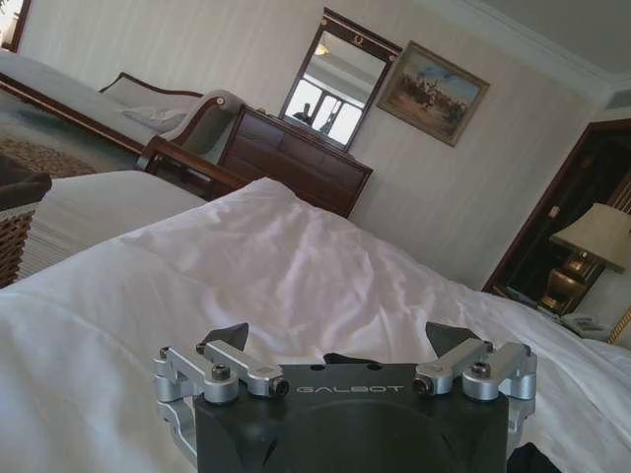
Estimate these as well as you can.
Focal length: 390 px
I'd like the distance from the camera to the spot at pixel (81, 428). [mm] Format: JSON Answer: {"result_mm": 264}
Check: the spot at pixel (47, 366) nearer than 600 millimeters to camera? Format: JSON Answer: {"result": true}
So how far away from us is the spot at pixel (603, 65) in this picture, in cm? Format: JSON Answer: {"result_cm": 316.8}
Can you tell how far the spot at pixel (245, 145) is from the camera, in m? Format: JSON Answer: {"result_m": 3.047}
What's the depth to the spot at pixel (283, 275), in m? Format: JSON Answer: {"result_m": 0.749}
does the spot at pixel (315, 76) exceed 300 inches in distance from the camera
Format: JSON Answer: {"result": false}
